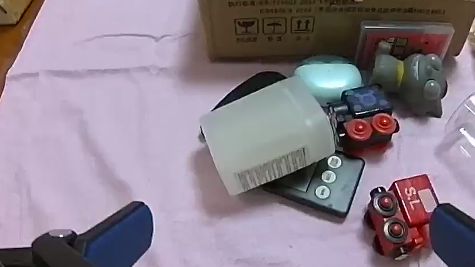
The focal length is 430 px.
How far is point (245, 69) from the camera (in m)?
0.383
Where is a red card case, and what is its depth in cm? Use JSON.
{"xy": [405, 41], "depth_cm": 36.6}
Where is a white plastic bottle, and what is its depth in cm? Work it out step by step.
Location: (265, 135)
Edges: (212, 159), (324, 110)
Span in the image = sqrt((324 - 212)^2 + (159 - 110)^2) = 122 px
Physical span ≈ 8.3 cm
Depth = focal length * physical span / span in the image = 430 * 8.3 / 122 = 29.3 cm
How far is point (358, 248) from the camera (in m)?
0.286
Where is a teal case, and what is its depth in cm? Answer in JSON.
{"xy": [329, 76], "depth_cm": 35.6}
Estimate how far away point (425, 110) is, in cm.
35.4
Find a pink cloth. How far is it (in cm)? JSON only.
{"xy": [97, 87], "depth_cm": 36.2}
